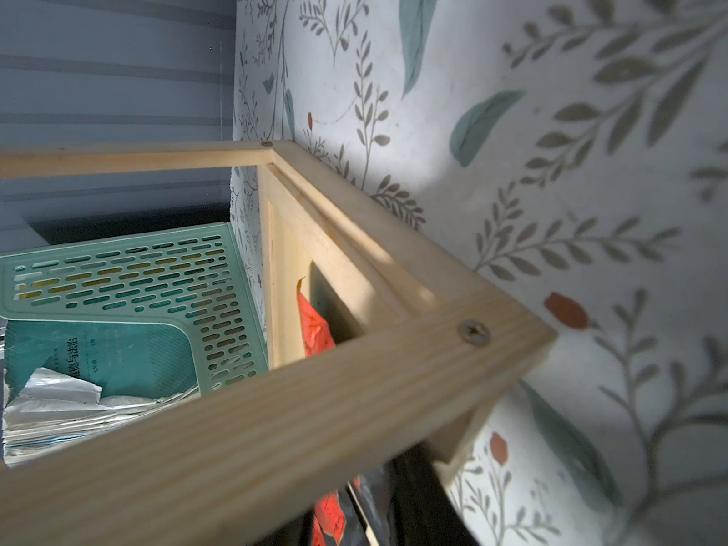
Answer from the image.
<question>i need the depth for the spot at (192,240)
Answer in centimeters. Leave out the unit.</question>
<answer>45.3</answer>
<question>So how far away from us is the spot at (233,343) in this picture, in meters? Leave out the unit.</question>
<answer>0.411</answer>
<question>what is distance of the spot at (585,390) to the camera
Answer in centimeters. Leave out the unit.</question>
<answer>7.3</answer>
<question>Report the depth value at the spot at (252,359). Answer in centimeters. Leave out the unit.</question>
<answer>41.0</answer>
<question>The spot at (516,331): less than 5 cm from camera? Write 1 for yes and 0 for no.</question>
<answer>0</answer>
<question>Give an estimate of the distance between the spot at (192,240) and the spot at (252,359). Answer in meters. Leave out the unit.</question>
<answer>0.193</answer>
